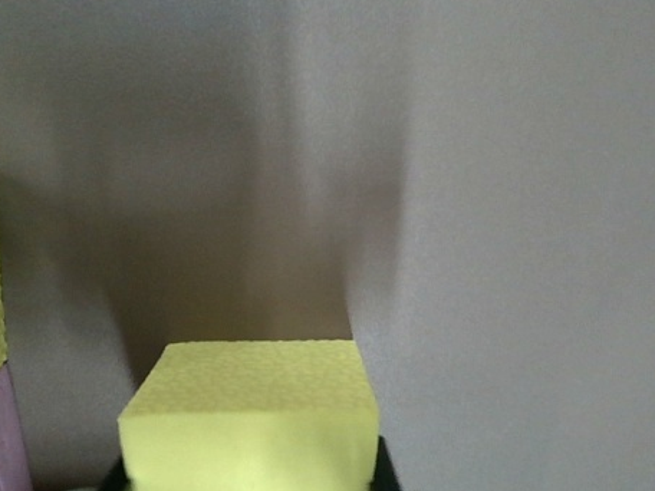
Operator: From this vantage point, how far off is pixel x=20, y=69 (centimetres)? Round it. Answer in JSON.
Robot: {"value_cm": 14}
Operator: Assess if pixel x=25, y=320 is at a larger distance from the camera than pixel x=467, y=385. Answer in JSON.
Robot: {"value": false}
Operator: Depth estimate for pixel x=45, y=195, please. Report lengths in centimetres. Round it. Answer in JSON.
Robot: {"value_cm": 15}
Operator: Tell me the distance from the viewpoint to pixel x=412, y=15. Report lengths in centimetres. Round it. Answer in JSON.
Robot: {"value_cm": 15}
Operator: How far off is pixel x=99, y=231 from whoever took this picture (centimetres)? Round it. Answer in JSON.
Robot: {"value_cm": 16}
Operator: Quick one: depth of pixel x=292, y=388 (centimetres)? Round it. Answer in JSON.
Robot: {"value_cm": 14}
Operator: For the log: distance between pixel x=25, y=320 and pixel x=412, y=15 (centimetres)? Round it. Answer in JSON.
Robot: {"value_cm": 14}
